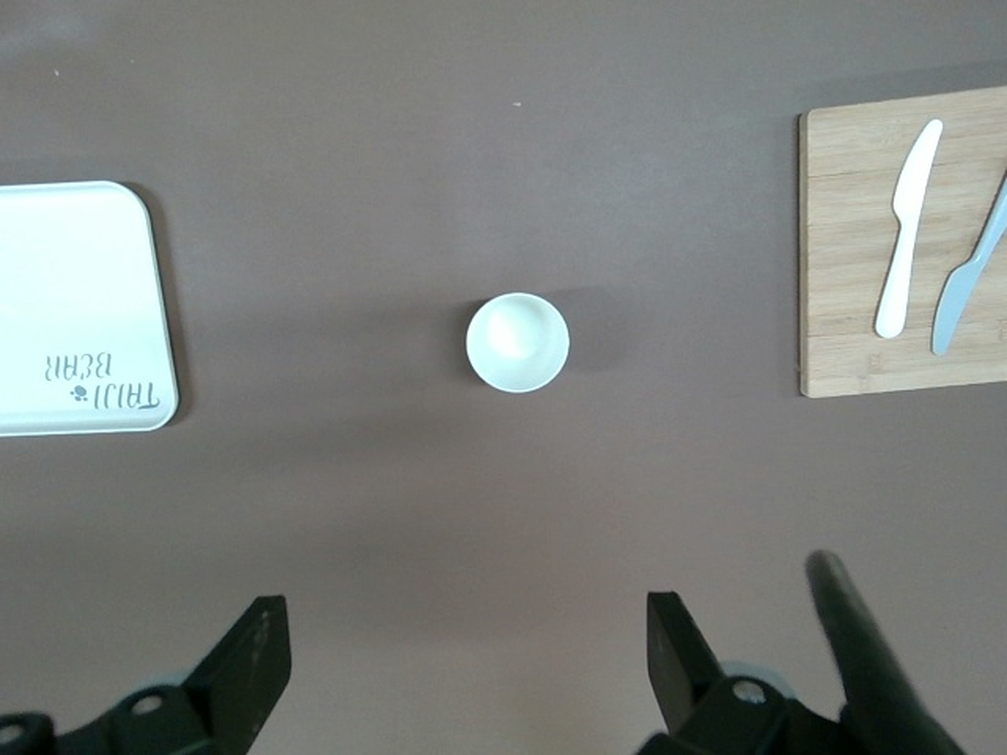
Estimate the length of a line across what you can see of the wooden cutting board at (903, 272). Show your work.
Real size ≈ 23.8 cm
Opposite edges: (903, 99), (903, 389)
Size in the image = 389 - 99 = 290 px
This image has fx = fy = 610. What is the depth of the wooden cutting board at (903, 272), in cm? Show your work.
Depth = focal length · real size / size in the image = 610 · 23.8 / 290 = 50.1 cm
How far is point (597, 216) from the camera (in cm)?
51.4
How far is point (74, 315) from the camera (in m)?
0.54
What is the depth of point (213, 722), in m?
0.11
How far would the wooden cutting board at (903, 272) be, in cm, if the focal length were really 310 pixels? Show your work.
Depth = focal length · real size / size in the image = 310 · 23.8 / 290 = 25.4 cm
